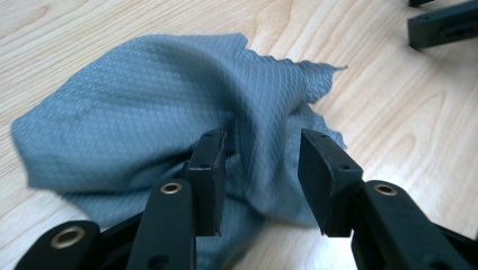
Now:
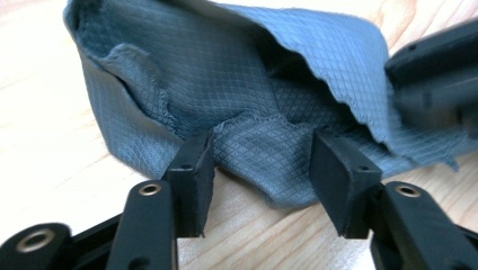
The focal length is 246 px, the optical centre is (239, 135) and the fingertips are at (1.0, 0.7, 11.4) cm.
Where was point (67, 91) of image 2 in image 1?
out of view
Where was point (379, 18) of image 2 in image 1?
[252, 29]
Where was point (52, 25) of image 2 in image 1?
out of view
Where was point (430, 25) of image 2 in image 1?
[299, 36]
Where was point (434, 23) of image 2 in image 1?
[304, 33]
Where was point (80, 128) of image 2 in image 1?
out of view
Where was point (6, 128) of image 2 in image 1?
out of view
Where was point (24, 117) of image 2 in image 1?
out of view
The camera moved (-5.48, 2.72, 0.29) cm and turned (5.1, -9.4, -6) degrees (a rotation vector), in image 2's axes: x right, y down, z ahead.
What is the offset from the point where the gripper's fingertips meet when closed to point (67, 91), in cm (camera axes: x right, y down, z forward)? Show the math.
Same point in image 1: out of view, so can't triangulate
Depth ≈ 13.4 cm
Right of the camera = (x - centre x) × depth / focal length = (67 - 239) × 13.4 / 246 = -9.4 cm
Down from the camera = (y - centre y) × depth / focal length = (91 - 135) × 13.4 / 246 = -2.4 cm
Offset = (right, down, depth) - fingertips = (-9.4, -2.4, 13.4) - (1.0, 0.7, 11.4) = (-10.4, -3.1, 2.0) cm
Between the fingers? no
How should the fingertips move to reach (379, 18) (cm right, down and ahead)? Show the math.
Same point in image 1: (252, 29)
Lens distortion: small
Without the rotation = (252, 29) rotated by (-5.1, 9.4, 6) degrees = (302, 56)
Parallax in x = 302 - 379 = -77 px
Pixels from centre = 302 - 239 = 63 px
Depth = (focal length × move right - pixels from centre × move ahead) / parallax = (246 × (-5.48) - 63 × 0.29) / (-77) = (-1348.08 - 18.27) / (-77) = -1366.35 / (-77) = 17.7 cm
Right of the camera ≈ 10.2 cm
Down from the camera ≈ -8.6 cm
Offset = (right, down, depth) - fingertips = (10.2, -8.6, 17.7) - (1.0, 0.7, 11.4) = (9.2, -9.3, 6.3) cm
Between the fingers? no
